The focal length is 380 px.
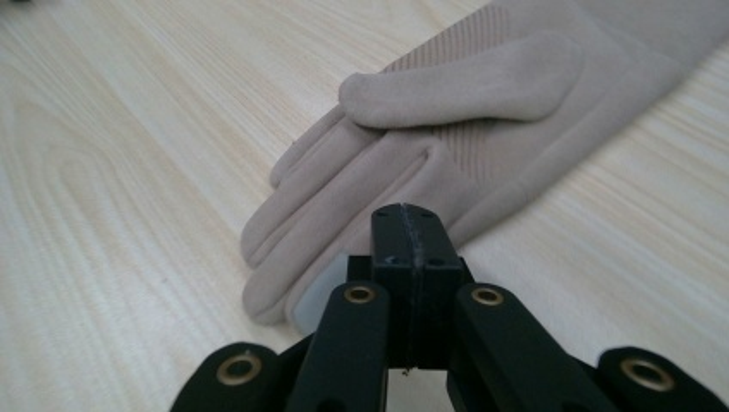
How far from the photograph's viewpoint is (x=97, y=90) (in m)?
0.187

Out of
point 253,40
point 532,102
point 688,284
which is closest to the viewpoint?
point 688,284

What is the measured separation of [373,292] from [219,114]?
138mm

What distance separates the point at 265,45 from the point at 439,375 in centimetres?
17.4

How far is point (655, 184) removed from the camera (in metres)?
0.146

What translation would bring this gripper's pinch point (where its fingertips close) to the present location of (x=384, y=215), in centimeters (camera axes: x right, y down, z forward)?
(-0.4, -0.4, -1.5)

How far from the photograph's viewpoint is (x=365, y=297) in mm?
71

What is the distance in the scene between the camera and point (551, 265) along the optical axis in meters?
0.134

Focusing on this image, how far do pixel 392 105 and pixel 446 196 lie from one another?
0.044 meters

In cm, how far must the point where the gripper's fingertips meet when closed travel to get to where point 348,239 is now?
1.4

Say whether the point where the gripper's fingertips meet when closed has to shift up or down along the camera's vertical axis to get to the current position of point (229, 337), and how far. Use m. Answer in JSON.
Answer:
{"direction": "down", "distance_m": 0.039}

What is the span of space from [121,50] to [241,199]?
0.403 feet

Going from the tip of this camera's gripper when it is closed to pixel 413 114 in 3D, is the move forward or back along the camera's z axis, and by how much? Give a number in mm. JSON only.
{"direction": "forward", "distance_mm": 30}

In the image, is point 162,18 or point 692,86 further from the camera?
point 162,18

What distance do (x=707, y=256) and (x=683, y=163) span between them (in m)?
0.040

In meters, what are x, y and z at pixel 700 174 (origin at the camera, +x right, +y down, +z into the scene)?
(0.133, -0.012, 0.146)

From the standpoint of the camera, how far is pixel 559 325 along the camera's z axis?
0.406ft

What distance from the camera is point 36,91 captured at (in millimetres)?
189

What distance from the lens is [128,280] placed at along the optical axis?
5.50 inches

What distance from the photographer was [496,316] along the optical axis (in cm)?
6.4

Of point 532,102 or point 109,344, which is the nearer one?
point 109,344

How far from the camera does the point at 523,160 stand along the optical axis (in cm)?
14.4

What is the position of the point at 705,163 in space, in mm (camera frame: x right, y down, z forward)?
(136, -17, 148)

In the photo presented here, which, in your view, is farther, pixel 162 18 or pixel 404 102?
pixel 162 18

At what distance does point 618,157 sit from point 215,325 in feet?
0.556

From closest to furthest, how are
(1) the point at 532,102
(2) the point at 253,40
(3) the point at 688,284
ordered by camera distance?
1. (3) the point at 688,284
2. (1) the point at 532,102
3. (2) the point at 253,40

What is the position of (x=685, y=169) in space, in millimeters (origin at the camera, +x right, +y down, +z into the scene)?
(128, -15, 148)
